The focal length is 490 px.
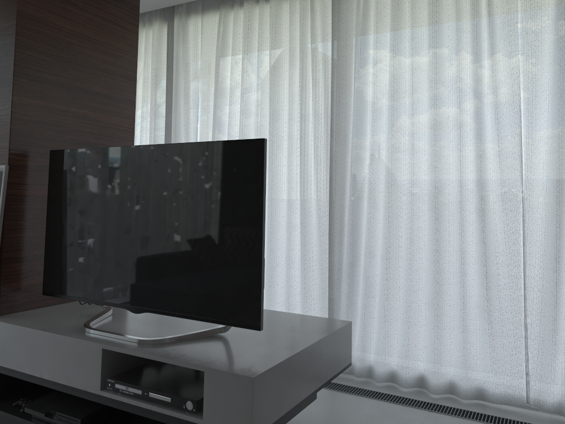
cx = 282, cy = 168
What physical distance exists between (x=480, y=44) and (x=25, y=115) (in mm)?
2421

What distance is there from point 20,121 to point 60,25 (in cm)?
58

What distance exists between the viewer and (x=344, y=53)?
10.2ft

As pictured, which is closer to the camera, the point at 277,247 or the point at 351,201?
the point at 351,201

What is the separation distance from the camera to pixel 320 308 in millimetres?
3122

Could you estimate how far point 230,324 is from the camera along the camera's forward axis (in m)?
1.82

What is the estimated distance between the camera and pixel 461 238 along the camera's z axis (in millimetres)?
2693

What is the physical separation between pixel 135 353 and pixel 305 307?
1538 millimetres

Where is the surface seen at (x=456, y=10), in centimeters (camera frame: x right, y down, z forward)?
(100, -91, 279)

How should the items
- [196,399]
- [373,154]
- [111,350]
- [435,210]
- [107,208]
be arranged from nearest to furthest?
[196,399] < [111,350] < [107,208] < [435,210] < [373,154]

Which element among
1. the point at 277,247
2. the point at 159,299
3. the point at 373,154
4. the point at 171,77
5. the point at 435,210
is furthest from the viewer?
the point at 171,77

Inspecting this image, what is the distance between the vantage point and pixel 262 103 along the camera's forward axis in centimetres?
345

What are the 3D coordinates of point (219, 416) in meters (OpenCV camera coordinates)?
(-0.20, 0.80, 1.58)

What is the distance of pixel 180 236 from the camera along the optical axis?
197cm

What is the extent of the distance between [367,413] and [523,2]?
232 centimetres

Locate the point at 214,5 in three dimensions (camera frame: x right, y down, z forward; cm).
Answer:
(-52, -124, 371)

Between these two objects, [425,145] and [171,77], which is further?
[171,77]

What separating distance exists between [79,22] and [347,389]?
8.34 ft

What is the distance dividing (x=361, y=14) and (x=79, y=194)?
1964 mm

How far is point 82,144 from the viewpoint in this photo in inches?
106

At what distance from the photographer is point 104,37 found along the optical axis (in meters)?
2.83

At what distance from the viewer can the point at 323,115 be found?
3.22 m

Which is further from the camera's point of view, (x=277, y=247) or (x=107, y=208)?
(x=277, y=247)
